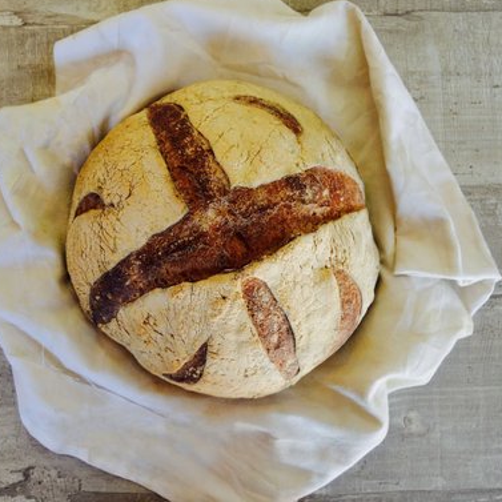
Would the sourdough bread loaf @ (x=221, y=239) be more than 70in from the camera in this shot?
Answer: no
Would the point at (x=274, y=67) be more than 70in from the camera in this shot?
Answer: no
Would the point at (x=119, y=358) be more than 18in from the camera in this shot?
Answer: yes
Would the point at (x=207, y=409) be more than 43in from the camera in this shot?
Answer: no
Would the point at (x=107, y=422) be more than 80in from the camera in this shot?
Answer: no
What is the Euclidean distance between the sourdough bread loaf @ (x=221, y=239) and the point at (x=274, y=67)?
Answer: ~0.169m
